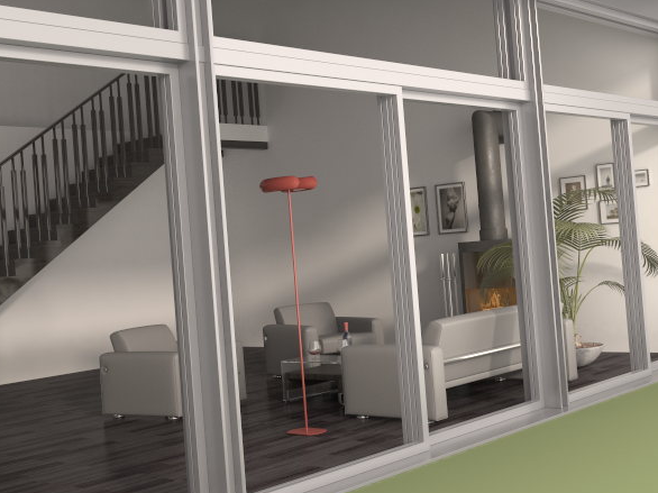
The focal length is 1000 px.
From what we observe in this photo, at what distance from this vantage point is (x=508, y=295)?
10.8 metres

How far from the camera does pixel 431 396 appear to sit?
6942 mm

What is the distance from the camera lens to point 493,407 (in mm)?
7537

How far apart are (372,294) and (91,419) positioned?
4.93m

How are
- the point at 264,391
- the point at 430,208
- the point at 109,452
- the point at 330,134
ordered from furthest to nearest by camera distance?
the point at 330,134
the point at 430,208
the point at 264,391
the point at 109,452

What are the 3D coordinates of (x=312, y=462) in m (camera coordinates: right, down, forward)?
(-0.10, 1.29, 6.01)

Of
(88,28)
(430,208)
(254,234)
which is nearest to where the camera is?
(88,28)

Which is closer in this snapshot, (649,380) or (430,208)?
(649,380)

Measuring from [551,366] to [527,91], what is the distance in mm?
1972

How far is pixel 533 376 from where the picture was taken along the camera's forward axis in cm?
724

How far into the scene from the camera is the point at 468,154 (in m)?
11.4

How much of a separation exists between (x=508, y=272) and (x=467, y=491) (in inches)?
195

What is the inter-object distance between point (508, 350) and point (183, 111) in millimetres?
4020

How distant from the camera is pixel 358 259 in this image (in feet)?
41.1

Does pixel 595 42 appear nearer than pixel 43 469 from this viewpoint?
No

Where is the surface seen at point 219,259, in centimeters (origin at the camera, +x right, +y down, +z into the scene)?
(-53, 7, 480)

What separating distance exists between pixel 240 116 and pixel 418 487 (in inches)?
339

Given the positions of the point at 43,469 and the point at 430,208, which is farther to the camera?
the point at 430,208

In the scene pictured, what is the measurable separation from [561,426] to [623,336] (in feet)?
13.1

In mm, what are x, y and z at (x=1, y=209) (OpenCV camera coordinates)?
(-3451, -390, 10323)

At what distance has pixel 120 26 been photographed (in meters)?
4.43

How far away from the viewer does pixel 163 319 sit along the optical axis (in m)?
13.2

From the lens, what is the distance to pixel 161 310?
1314cm
